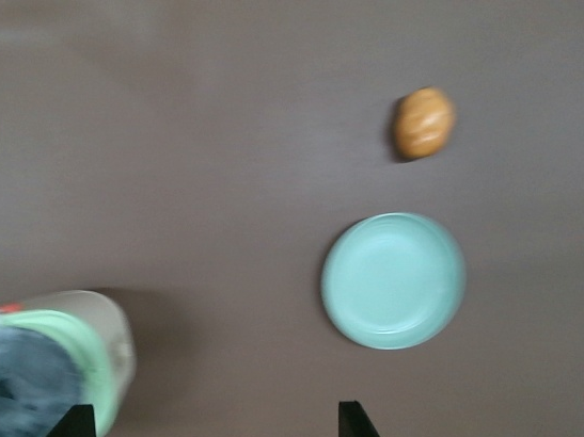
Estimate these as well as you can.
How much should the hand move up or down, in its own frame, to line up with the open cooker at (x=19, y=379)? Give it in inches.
down: 3.5 in
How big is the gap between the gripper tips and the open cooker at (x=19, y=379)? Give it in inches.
12.0 in
